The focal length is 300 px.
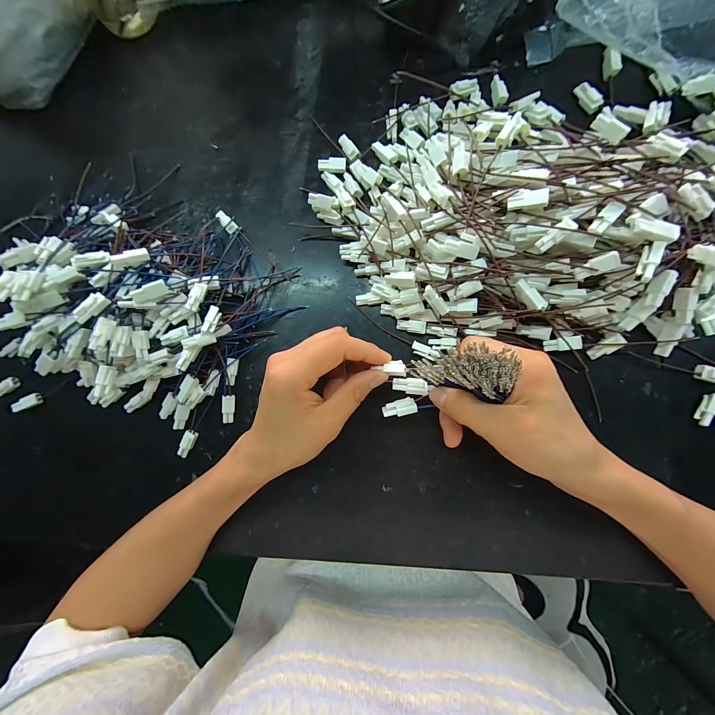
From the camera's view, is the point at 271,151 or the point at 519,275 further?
the point at 271,151

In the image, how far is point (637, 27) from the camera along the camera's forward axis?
230mm

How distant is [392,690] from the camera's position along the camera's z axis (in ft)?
0.602

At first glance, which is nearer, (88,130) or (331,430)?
(331,430)

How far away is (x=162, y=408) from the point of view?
27.8 cm

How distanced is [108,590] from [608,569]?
0.387m

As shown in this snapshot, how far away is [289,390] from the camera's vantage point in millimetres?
185

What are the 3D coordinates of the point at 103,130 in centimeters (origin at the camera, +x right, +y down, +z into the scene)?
(-27.6, -24.6, 32.9)

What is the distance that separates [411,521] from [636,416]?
200mm

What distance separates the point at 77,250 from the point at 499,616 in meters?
0.442

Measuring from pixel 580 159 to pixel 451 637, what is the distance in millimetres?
354

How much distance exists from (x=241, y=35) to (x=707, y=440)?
0.585m

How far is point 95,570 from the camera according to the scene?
24.0cm

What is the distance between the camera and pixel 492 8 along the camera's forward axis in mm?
247

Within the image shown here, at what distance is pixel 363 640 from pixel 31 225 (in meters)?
0.473

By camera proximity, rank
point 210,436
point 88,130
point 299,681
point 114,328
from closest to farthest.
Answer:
point 299,681 < point 114,328 < point 210,436 < point 88,130

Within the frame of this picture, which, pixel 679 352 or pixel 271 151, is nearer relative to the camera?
pixel 679 352

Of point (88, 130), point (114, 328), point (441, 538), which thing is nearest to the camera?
point (114, 328)

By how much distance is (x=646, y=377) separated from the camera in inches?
9.46

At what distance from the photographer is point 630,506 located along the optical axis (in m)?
0.185

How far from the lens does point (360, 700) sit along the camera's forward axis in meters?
0.177

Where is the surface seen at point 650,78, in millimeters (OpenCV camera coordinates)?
(238, -227, 246)

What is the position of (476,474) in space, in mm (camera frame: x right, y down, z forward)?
(99, 98, 252)
